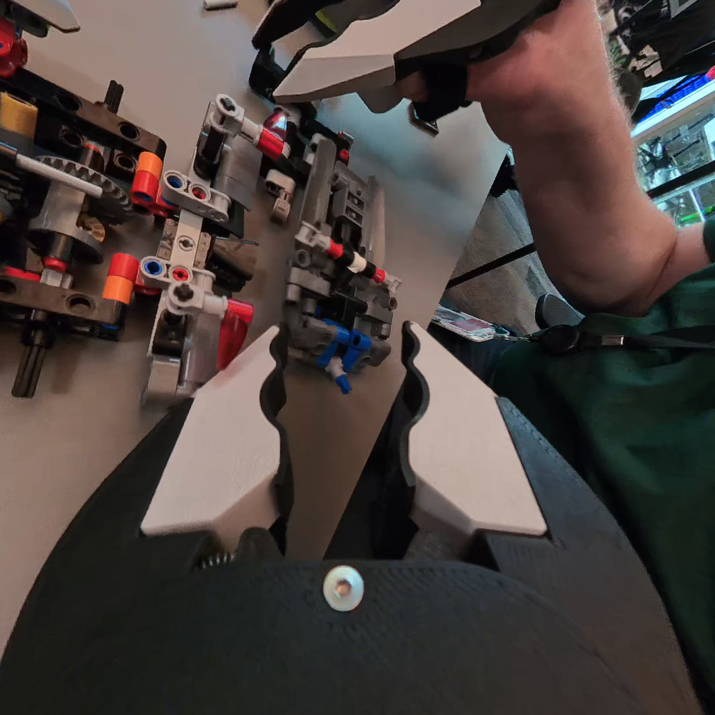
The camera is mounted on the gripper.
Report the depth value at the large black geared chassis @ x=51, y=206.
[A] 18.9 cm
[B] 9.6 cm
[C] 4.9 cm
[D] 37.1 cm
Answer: [B]
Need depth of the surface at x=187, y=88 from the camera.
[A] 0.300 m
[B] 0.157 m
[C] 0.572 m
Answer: [B]
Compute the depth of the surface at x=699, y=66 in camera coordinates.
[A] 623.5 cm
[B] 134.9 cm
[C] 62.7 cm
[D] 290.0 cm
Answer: [B]
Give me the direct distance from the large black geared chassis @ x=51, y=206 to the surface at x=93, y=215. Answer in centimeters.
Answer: 2.0 cm
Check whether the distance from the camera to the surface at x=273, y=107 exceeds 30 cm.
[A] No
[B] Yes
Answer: [A]
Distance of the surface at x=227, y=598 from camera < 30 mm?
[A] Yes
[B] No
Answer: [B]
